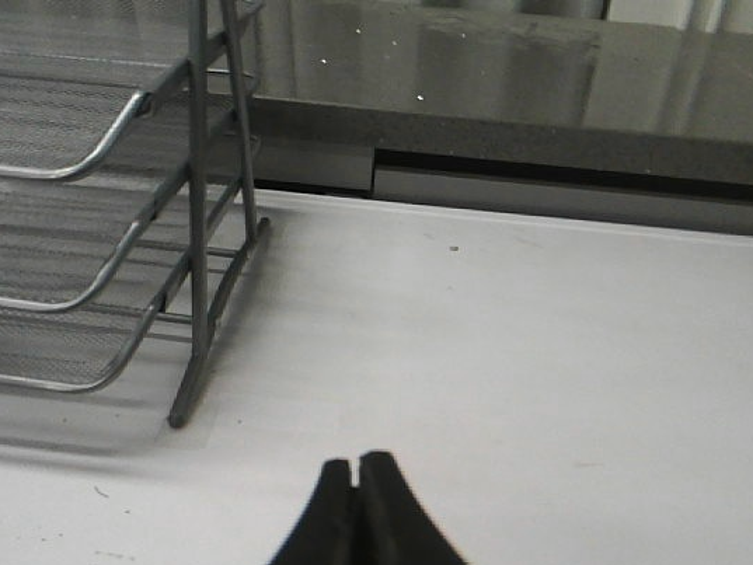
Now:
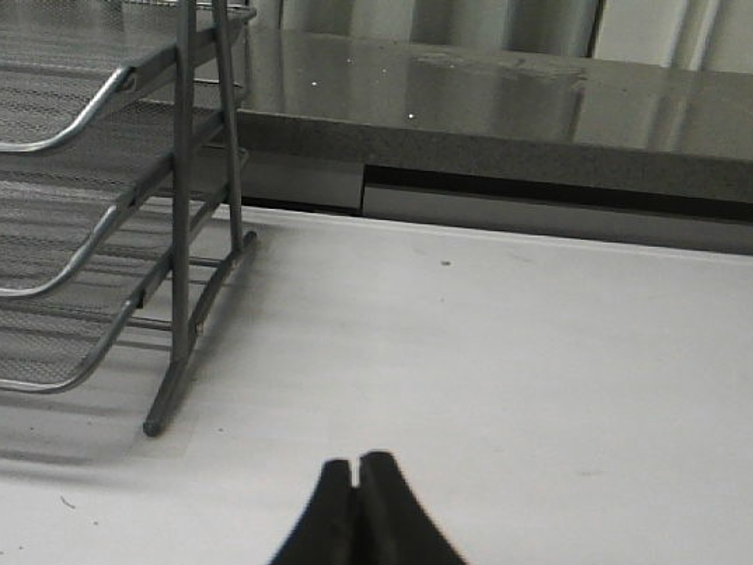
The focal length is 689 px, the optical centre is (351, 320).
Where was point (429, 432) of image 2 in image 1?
[434, 422]
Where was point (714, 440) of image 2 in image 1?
[705, 428]
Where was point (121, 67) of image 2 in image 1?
[138, 91]
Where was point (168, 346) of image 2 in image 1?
[190, 339]
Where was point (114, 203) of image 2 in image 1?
[136, 219]
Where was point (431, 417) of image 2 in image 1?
[436, 406]
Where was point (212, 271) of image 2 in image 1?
[229, 261]
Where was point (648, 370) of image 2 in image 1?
[646, 357]
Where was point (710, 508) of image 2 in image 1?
[695, 495]
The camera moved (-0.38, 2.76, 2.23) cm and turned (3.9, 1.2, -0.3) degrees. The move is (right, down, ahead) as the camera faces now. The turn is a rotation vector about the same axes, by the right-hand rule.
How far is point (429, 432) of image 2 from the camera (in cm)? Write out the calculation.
In image 1: (434, 422)
Lens distortion: small
With the camera's turn undone = (434, 422) rotated by (-3.9, -1.2, 0.3) degrees = (420, 471)
Disparity in y = 471 - 432 = 39 px
Pixels from centre = 471 - 320 = 151 px
Depth = (focal length × move down - pixels from centre × move ahead) / disparity = (689 × 2.76 - 151 × 2.23) / 39 = (1901.64 - 336.73) / 39 = 1564.91 / 39 = 40.1 cm
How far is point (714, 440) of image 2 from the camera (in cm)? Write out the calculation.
In image 1: (705, 428)
Lens distortion: small
With the camera's turn undone = (705, 428) rotated by (-3.9, -1.2, 0.3) degrees = (691, 477)
Disparity in y = 477 - 440 = 37 px
Pixels from centre = 477 - 320 = 157 px
Depth = (focal length × move down - pixels from centre × move ahead) / disparity = (689 × 2.76 - 157 × 2.23) / 37 = (1901.64 - 350.11) / 37 = 1551.53 / 37 = 41.9 cm
